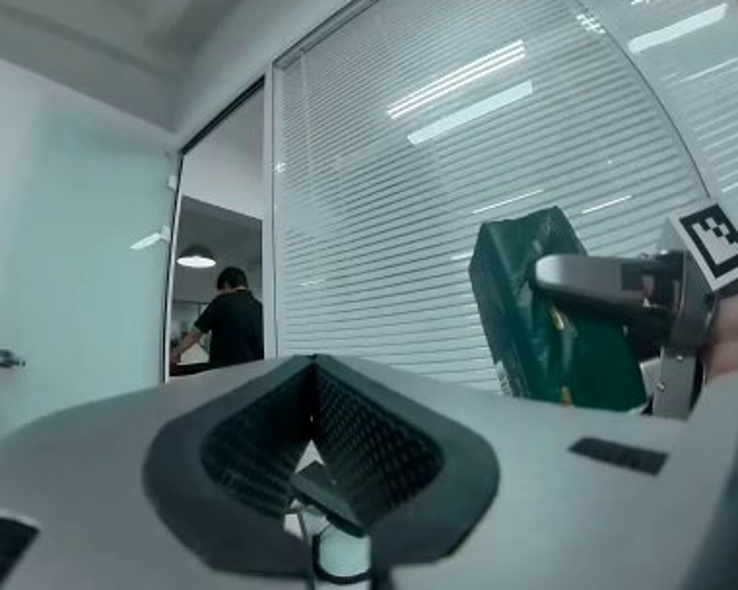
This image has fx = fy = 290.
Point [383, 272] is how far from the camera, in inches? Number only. 29.4
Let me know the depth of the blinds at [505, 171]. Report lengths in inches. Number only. 23.7
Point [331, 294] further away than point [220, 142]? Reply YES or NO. NO
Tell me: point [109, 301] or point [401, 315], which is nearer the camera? point [401, 315]
